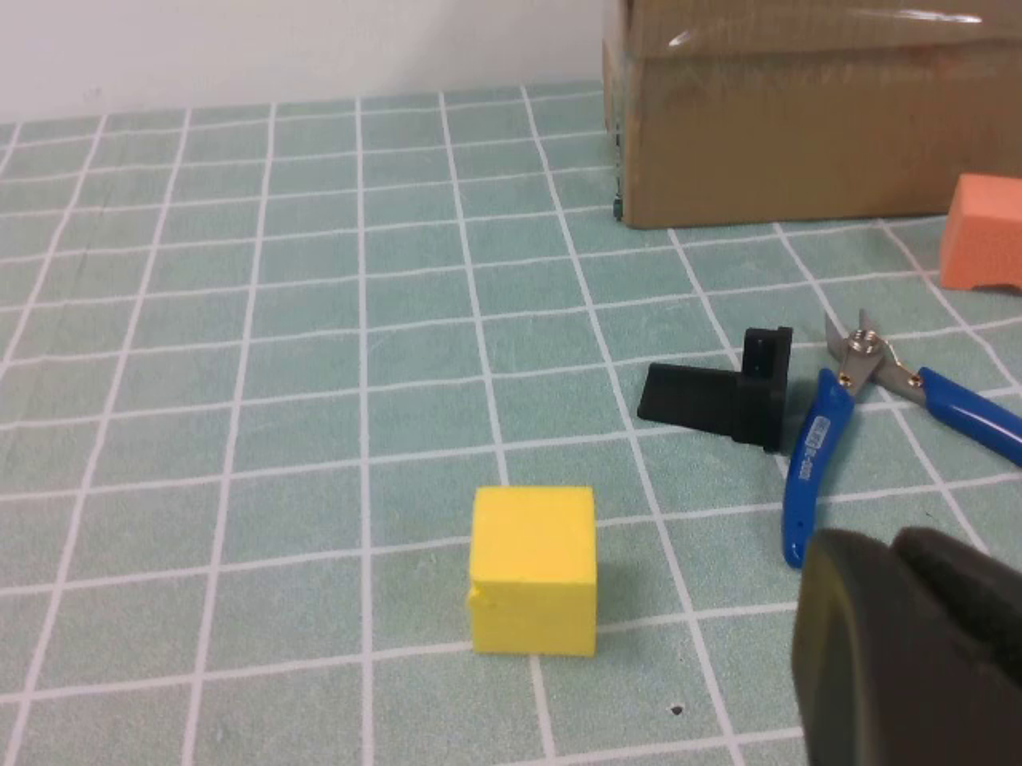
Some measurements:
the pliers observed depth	32.3 centimeters
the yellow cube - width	3.4 centimeters
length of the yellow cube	4.8 centimeters
